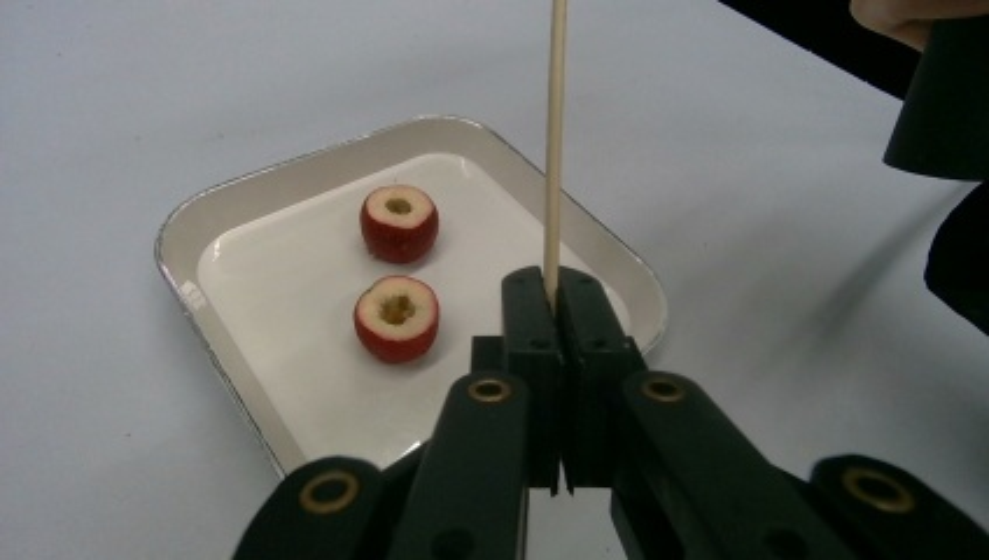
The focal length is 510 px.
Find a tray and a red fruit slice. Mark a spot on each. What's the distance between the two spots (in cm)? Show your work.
Tray: pixel (269, 269), depth ≈ 19.6 cm
Red fruit slice: pixel (397, 309), depth ≈ 17.8 cm
Offset in the image plane ≈ 5.5 cm
Depth offset = 19.6 - 17.8 = 1.8 cm
Total distance = sqrt(offset in the image plane^2 + depth offset^2) = sqrt(5.5^2 + 1.8^2) = 5.8 cm
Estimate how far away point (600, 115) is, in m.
0.304
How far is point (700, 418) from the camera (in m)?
0.064
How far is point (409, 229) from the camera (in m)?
0.192
